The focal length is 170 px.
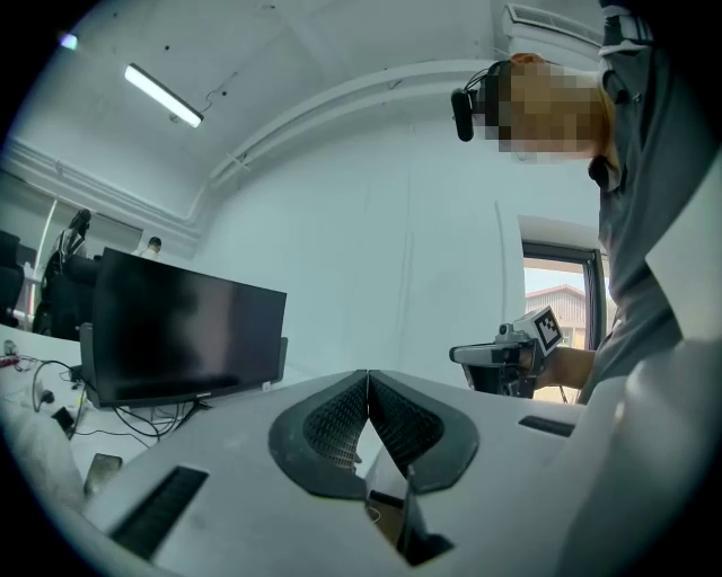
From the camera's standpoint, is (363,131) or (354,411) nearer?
(354,411)

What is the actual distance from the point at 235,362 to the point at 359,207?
1093 millimetres

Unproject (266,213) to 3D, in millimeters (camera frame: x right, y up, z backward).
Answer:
(-1016, 779, -1576)

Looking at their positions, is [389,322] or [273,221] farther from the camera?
[273,221]

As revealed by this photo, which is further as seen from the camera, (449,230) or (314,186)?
(314,186)

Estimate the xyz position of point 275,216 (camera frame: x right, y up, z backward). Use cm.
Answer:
(-85.2, 68.8, -148.7)

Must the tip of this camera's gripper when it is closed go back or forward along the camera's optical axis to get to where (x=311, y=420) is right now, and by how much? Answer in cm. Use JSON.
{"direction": "back", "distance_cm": 4.8}

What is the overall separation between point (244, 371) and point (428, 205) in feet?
3.876

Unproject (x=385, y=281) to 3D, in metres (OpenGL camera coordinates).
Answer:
(0.119, 0.033, -0.916)

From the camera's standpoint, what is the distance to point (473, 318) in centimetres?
70.7

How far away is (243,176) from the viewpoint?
7.056ft

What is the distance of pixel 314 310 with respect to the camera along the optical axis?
1054mm

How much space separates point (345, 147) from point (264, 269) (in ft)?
4.525

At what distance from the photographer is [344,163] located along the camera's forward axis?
1287 mm

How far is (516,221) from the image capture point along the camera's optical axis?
2.283 ft

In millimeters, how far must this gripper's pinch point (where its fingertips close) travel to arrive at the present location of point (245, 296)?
549

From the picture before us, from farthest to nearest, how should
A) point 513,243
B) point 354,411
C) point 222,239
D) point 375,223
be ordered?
point 222,239 → point 375,223 → point 513,243 → point 354,411

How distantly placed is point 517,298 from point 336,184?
1432 millimetres

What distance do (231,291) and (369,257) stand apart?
28.31 inches

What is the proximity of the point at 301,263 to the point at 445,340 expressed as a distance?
1042 mm

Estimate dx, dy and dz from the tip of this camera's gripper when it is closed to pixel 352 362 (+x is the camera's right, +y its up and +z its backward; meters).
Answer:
(-0.066, -0.358, -0.773)

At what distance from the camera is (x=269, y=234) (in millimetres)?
1458

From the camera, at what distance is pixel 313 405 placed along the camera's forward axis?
68mm

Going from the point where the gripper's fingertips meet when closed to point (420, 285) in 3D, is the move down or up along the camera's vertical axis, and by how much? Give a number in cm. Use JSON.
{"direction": "up", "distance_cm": 6.1}

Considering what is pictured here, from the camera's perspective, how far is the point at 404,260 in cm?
89.8

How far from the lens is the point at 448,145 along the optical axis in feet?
3.100

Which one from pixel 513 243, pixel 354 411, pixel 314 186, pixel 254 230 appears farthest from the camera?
pixel 254 230
